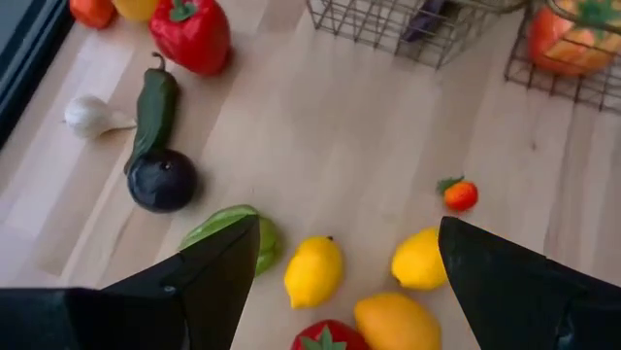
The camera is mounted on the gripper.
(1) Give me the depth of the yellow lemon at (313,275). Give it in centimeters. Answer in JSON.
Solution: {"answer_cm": 28.0}
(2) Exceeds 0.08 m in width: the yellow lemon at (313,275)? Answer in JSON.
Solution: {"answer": false}
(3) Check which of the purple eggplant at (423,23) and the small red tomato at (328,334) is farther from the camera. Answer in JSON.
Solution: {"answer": "purple eggplant"}
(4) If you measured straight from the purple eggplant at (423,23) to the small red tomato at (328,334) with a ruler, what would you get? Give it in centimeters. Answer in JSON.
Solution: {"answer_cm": 32.9}
